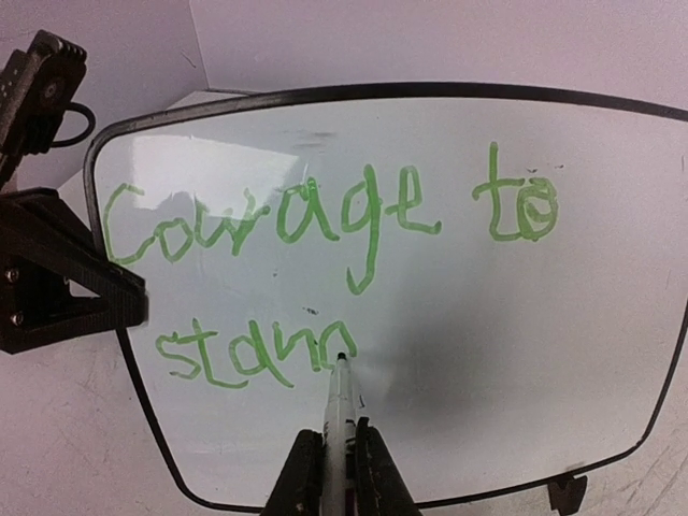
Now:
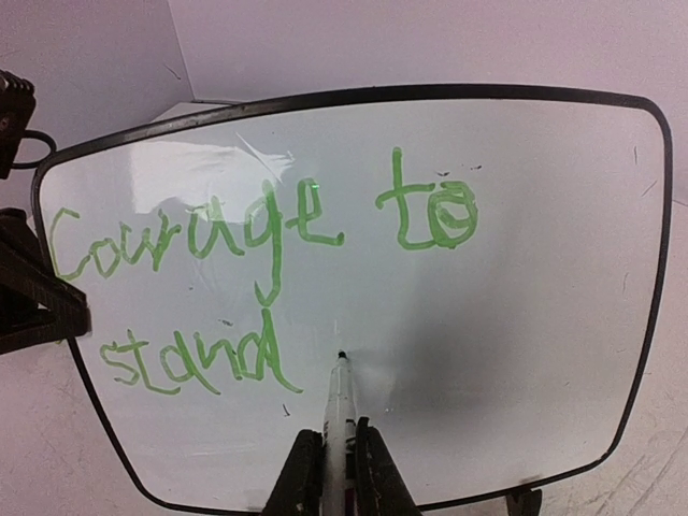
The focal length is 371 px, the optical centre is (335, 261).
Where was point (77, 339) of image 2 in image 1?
[129, 329]
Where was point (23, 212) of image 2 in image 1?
[55, 191]
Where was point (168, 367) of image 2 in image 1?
[237, 359]
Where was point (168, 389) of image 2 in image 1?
[233, 383]
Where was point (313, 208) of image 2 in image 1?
[414, 195]
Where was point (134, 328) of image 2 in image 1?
[202, 317]
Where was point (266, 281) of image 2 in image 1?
[359, 267]
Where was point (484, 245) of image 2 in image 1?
[561, 239]
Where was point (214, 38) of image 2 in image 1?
[233, 27]
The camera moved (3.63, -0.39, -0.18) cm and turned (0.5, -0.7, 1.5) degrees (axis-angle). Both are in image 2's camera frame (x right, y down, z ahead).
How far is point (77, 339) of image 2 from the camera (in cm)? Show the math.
Same point in image 1: (129, 329)
Lens distortion: too large to triangulate
Estimated depth ≈ 14.8 cm
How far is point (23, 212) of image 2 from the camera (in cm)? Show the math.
Same point in image 1: (55, 191)
Lens distortion: too large to triangulate
Estimated depth ≈ 17.5 cm
